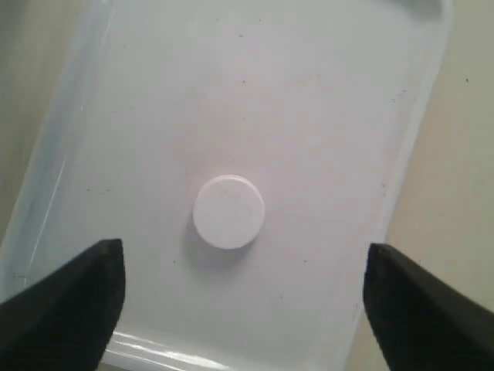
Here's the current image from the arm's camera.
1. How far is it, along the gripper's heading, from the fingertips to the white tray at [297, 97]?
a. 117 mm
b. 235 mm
a. 117 mm
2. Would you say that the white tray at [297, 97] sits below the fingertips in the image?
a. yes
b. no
b. no
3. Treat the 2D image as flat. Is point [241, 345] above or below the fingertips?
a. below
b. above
a. below
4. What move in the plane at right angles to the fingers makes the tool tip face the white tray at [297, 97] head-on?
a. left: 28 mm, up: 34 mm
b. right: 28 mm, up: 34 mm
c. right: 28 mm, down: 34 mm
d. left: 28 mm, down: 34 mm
b. right: 28 mm, up: 34 mm
